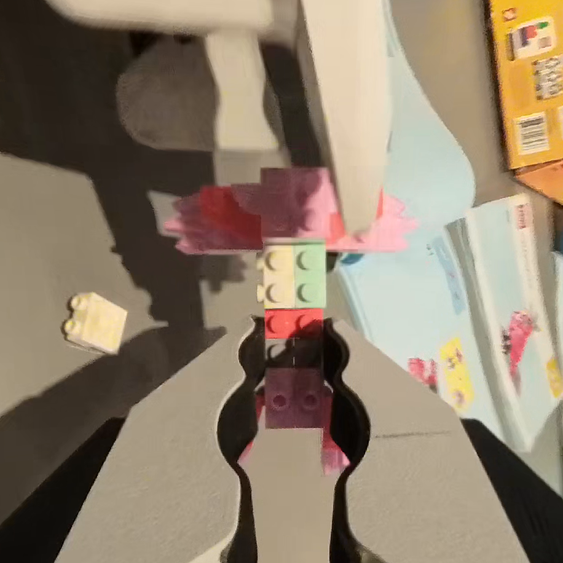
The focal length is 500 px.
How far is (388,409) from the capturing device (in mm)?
94

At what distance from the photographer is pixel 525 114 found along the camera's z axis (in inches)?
17.58

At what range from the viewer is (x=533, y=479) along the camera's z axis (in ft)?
0.250

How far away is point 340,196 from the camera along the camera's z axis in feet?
0.326

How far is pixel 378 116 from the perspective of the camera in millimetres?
101

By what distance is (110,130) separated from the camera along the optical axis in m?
0.193

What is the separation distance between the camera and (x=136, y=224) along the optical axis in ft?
0.626

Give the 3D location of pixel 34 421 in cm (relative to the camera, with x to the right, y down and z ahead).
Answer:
(-7.6, 4.4, 14.9)

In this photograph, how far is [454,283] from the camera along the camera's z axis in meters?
0.345

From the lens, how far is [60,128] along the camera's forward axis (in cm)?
18.0
